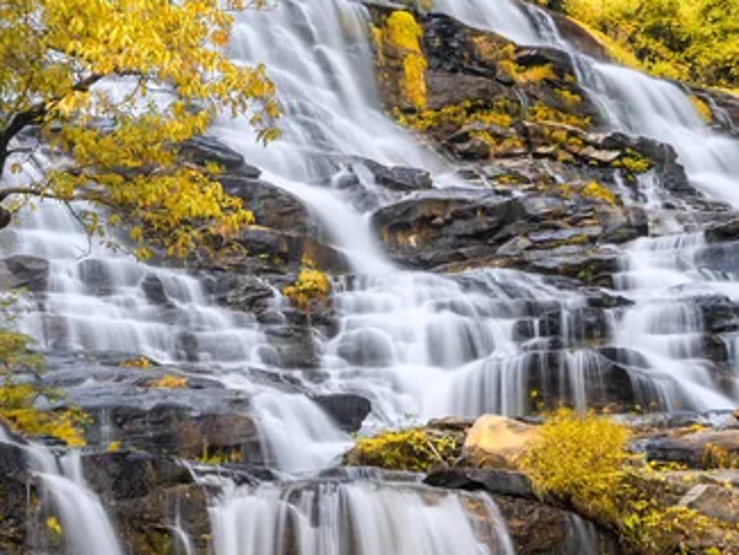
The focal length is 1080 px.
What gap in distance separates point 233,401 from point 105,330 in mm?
3496

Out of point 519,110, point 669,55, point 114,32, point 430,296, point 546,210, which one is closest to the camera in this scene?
point 114,32

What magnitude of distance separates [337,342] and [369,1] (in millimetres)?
16582

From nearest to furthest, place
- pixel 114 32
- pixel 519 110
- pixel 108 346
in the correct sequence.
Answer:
pixel 114 32 < pixel 108 346 < pixel 519 110

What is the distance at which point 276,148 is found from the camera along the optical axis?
956 inches

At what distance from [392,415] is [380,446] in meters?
3.07

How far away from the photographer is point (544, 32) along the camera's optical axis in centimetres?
3368

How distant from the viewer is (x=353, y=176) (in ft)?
77.2

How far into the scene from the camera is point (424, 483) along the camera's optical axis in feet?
34.9

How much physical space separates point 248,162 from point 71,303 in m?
8.13

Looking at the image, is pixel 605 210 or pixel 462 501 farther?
pixel 605 210

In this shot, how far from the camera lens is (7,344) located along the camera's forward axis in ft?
40.2

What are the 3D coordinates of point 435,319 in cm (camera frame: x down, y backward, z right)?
(66, -1720, 103)

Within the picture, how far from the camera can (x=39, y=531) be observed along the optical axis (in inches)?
322

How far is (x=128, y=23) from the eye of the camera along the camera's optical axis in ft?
32.0

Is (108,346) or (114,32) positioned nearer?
(114,32)

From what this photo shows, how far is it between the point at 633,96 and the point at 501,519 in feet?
75.0

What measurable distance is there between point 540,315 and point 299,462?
20.5ft

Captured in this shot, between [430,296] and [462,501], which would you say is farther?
[430,296]

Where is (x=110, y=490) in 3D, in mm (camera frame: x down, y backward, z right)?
(1756, -8842, -2141)

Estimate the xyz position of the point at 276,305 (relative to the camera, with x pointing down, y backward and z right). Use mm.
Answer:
(451, -17195, -1488)

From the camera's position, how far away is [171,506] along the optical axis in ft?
29.5

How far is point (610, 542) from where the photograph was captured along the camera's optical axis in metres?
10.3
